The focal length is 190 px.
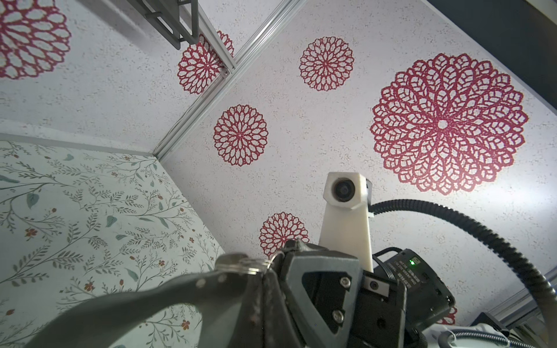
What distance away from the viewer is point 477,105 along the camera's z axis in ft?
1.767

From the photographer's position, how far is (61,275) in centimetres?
28.6

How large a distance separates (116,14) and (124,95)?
7.17 inches

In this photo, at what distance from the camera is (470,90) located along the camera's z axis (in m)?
0.542

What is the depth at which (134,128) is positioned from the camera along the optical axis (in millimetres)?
606

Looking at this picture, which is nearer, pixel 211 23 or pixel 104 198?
pixel 104 198

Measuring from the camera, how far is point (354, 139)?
0.621 meters

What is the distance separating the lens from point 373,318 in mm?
140

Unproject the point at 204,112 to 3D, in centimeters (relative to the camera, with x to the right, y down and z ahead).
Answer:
(-21.4, -20.9, 72.7)

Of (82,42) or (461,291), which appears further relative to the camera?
(461,291)

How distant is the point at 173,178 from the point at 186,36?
20.07 inches

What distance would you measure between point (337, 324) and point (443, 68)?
29.09 inches

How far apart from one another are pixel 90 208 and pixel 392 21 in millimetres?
915

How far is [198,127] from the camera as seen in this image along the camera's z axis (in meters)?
0.745

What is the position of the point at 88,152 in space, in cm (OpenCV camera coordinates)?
(-42.6, -4.4, 47.9)

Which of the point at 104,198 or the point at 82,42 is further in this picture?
the point at 104,198

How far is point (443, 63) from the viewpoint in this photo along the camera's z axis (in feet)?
1.830

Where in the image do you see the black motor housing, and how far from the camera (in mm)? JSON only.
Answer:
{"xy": [412, 280], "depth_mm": 193}
